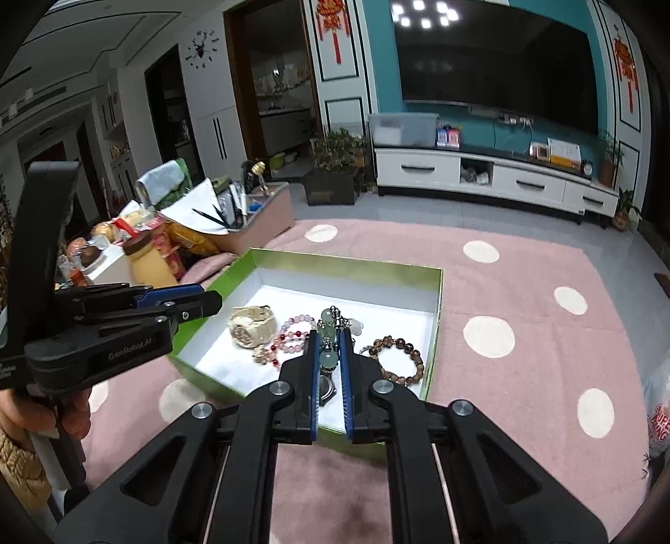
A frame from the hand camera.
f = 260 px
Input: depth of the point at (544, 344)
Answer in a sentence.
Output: I'd estimate 236 millimeters.
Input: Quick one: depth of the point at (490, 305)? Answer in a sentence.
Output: I'd estimate 311 millimeters.
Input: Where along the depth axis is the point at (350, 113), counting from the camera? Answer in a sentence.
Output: The camera is 1802 millimeters from the point at (350, 113).
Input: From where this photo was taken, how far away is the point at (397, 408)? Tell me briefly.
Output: Estimated at 68 millimeters.
